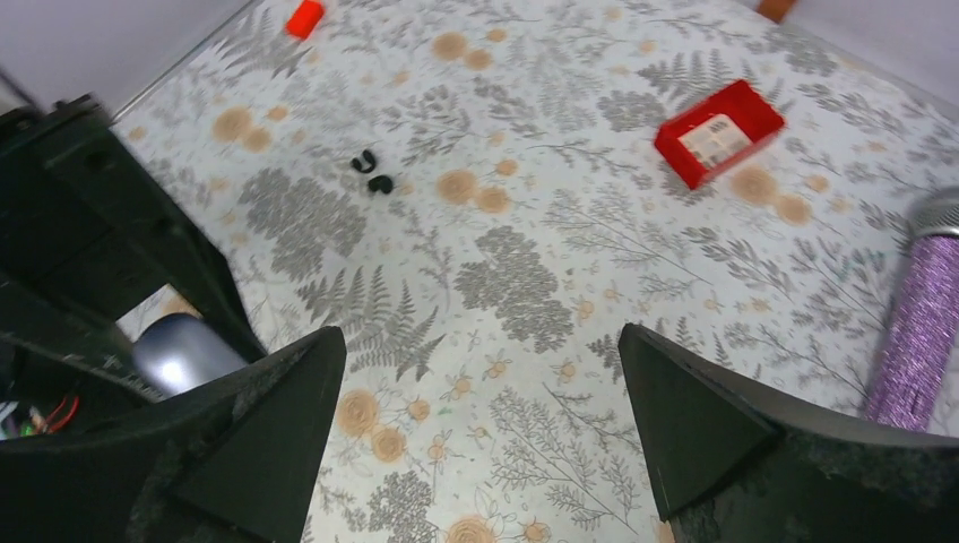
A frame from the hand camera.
What lateral correction lines the TCP up with the red tray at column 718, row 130? I need it in centimetres. Number only. Use signs: + is right. Answer: 23.4
What lateral correction lines the TCP up with the purple glitter microphone? I need it in centimetres. Number only. Use signs: + is right. Answer: 34.0
How far ahead of the fingertips is the purple glitter microphone, measured along the gripper's pointing direction? I need it in centimetres. Number only. Answer: 13.1
Looking at this photo, what's the depth of the red tray? I need it in centimetres. Number only. Answer: 48.4
